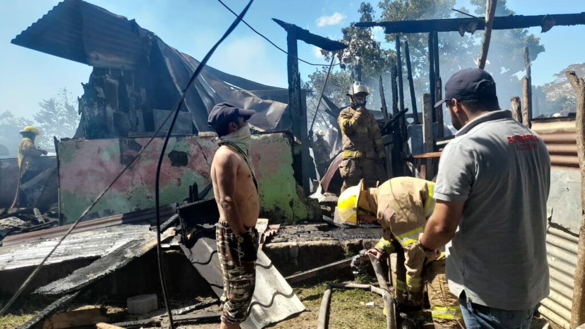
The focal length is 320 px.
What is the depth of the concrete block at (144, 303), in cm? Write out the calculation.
Edge pixels: (126, 306), (157, 302)
True size: about 35.4 cm
Apparent size = sqrt((157 - 126)^2 + (306 - 302)^2) = 31 px
Depth = focal length * true size / apparent size = 320 * 35.4 / 31 = 365.4 cm
